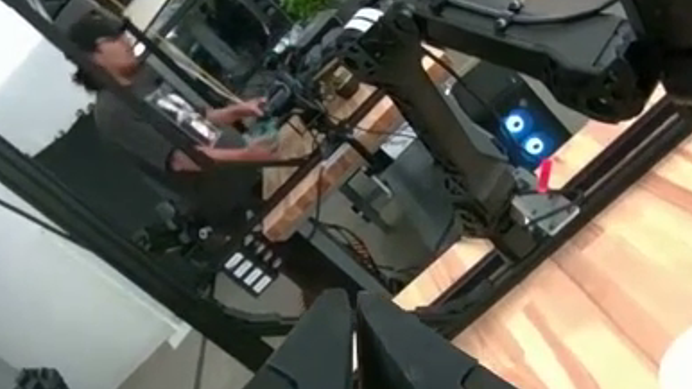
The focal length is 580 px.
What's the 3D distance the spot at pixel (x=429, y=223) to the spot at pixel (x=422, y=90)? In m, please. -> Around 2.180 m.
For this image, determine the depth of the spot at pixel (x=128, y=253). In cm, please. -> Roughly 72.0 cm.
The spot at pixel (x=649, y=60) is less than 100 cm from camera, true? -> Yes
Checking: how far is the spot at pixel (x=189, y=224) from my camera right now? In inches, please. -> About 79.1 in.
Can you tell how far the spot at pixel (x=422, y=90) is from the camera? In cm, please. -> 64.9 cm or so.
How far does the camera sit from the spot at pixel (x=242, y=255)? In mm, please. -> Around 1949 mm.
